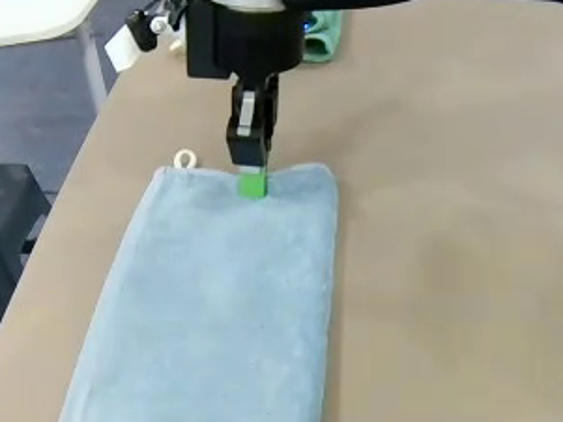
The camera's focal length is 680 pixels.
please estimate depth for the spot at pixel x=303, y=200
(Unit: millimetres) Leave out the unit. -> 593
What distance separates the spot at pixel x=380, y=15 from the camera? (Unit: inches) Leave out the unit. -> 34.5
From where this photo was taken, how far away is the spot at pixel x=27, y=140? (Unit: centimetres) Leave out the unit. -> 233.8
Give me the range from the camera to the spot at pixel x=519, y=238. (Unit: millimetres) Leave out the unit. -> 552
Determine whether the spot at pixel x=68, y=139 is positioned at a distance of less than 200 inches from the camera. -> yes
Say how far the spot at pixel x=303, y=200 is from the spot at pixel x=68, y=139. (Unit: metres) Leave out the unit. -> 1.904
